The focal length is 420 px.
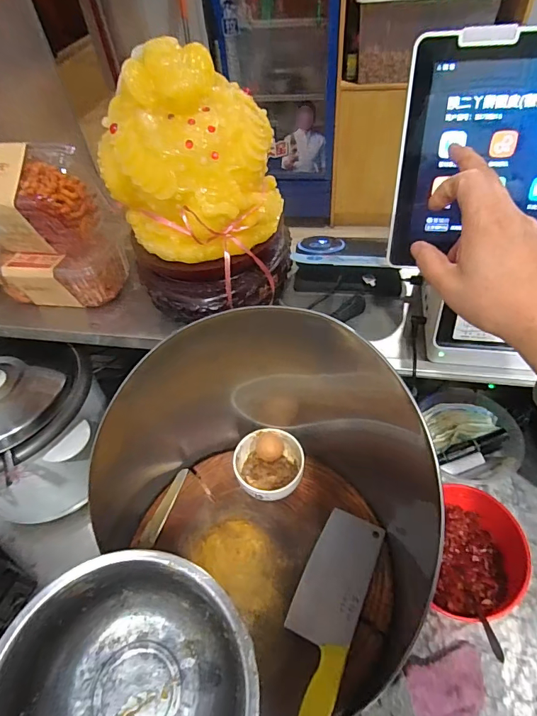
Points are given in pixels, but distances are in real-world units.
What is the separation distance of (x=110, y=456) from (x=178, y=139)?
382 millimetres

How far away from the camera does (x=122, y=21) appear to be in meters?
2.012

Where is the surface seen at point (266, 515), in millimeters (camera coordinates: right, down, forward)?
(-4, 235, 625)

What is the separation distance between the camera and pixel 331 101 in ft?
6.821

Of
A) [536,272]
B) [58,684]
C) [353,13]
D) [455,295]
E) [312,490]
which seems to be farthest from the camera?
[353,13]

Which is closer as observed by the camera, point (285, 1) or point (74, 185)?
point (74, 185)

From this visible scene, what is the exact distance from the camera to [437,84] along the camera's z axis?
1.125 feet

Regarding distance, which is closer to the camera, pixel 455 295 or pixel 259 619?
pixel 455 295

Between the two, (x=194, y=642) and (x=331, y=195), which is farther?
(x=331, y=195)

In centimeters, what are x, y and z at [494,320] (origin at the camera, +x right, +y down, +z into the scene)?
(16.8, -2.8, 30.9)

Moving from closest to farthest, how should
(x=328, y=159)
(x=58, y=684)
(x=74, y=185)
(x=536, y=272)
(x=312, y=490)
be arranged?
1. (x=536, y=272)
2. (x=58, y=684)
3. (x=74, y=185)
4. (x=312, y=490)
5. (x=328, y=159)

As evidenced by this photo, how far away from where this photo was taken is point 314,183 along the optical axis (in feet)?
7.763

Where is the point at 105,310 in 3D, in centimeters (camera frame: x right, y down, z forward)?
(-25.2, -7.3, 64.3)

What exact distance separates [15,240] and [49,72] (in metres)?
1.219

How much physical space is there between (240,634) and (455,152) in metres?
0.446

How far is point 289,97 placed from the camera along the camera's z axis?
2.205 meters

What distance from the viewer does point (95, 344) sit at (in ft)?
2.344

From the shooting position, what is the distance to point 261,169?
455 millimetres

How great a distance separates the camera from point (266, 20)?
192.6 centimetres

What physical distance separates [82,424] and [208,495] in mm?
219

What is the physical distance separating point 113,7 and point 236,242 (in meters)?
2.241

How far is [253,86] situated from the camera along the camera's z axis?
2181 mm

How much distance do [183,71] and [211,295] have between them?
23.1cm
